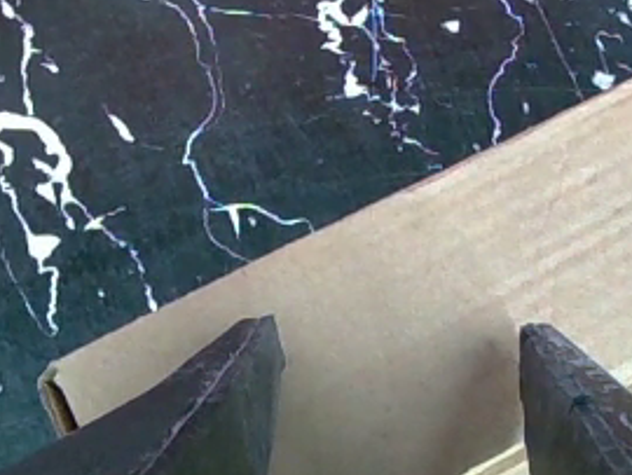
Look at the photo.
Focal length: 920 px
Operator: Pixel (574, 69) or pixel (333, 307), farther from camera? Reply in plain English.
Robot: Pixel (574, 69) is further.
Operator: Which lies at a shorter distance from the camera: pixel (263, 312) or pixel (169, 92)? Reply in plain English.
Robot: Going with pixel (263, 312).
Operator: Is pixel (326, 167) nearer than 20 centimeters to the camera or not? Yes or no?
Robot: no
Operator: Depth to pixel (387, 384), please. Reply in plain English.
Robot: The depth is 15.3 centimeters.
